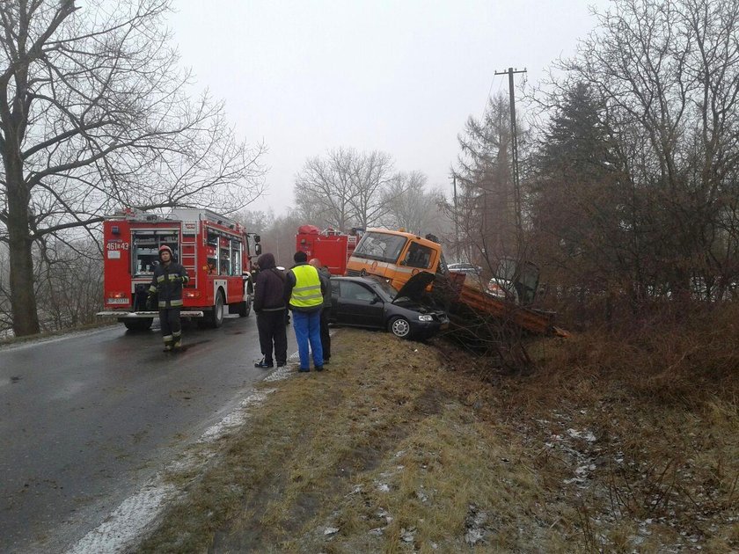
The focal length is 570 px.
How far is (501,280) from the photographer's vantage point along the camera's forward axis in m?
10.6

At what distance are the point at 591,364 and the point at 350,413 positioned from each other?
5.37 metres

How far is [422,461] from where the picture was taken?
5.05 metres

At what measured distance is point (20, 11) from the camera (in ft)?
46.5

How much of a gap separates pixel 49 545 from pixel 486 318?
8625 millimetres

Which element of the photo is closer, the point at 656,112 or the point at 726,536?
the point at 726,536

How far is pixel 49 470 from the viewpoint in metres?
4.55

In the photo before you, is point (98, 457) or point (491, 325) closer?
point (98, 457)

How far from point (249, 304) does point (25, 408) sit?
38.5 ft

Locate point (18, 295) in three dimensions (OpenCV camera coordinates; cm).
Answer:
(-1002, 52, 1633)

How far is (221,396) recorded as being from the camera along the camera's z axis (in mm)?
6973

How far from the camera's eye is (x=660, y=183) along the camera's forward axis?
38.6ft

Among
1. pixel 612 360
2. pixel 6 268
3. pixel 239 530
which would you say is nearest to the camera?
pixel 239 530

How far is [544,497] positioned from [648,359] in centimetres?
451

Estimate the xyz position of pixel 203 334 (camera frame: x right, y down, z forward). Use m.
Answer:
(-3.75, 1.30, 12.93)

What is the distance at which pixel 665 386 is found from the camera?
25.7ft

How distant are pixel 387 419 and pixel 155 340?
7095 millimetres

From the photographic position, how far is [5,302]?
73.8 feet

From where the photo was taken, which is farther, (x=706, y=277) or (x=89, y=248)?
(x=89, y=248)

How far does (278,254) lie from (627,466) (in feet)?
236

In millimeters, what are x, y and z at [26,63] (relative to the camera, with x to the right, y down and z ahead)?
(-8477, -5278, 14141)

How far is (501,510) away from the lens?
452cm

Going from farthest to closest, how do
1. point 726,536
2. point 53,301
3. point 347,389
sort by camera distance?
point 53,301 > point 347,389 > point 726,536
